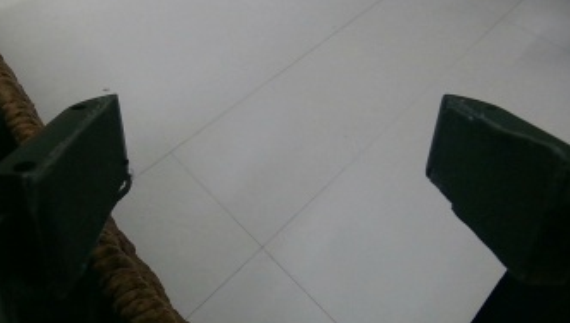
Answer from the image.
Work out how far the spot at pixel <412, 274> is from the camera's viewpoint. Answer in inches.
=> 8.8 in.
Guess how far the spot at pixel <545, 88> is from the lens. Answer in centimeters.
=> 31.0 cm.
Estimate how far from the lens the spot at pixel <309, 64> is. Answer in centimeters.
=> 30.4 cm.
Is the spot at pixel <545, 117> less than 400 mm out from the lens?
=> Yes.
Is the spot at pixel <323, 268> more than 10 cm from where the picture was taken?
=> Yes.
